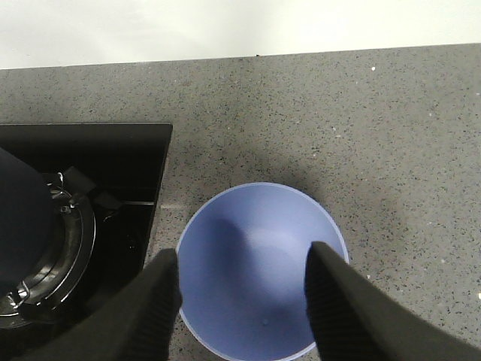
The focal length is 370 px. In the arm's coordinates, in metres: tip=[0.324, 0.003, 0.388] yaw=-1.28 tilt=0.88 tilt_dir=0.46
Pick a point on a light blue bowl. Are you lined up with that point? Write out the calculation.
Light blue bowl: pixel (255, 286)
Where the gripper would land if it went straight down: (297, 333)
Error right in the image ≈ -0.040 m
Error up in the image ≈ 0.047 m
Image right, in the arm's axes = (cos(yaw), sin(yaw)) = (cos(-1.28), sin(-1.28)) = (0.287, -0.958)
Image up, in the arm's axes = (-sin(yaw), cos(yaw)) = (0.958, 0.287)
Move = error right * image right + error up * image up = -0.040 * (0.287, -0.958) + 0.047 * (0.958, 0.287) = (0.034, 0.052) m
Goal = tip + move = (0.324, 0.003) + (0.034, 0.052) = (0.358, 0.055) m
Length of the move = sqrt(0.034^2 + 0.052^2) = 0.062 m
Lined up (within 0.02 m)? 0.062 >= 0.02, so no
